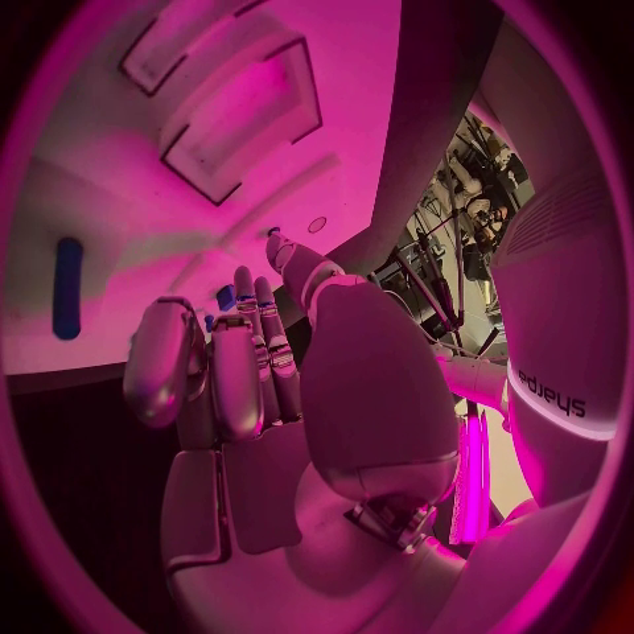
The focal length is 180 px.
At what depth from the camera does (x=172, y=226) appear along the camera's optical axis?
0.093 m

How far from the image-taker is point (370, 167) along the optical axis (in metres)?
0.147

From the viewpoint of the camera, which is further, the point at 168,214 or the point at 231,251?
the point at 231,251

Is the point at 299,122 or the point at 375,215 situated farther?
the point at 375,215

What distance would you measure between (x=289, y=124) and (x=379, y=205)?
0.657 feet

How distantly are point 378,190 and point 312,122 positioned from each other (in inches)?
6.07

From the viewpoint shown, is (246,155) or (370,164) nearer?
(246,155)

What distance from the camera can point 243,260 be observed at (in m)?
0.171

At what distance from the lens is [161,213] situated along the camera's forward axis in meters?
0.080

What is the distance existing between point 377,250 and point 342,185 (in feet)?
1.035

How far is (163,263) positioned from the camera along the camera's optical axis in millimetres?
111

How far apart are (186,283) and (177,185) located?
93 millimetres

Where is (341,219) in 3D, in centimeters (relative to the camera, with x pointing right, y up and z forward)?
(3.7, 9.6, 20.9)

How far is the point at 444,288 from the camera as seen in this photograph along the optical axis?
1.896 feet

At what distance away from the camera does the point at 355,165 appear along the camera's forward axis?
0.450ft

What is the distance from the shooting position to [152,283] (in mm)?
118

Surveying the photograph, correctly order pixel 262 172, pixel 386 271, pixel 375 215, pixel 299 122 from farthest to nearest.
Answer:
pixel 386 271
pixel 375 215
pixel 262 172
pixel 299 122

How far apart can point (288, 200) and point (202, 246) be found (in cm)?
7.6

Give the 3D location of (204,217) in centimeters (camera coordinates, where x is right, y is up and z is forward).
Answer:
(-7.6, 5.6, 10.5)

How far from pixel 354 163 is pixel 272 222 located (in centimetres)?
8.4

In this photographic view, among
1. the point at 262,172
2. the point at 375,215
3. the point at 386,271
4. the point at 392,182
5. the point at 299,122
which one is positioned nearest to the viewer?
the point at 299,122

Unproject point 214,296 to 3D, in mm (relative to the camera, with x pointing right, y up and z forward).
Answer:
(-115, 19, 192)

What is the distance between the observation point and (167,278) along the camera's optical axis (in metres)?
0.126
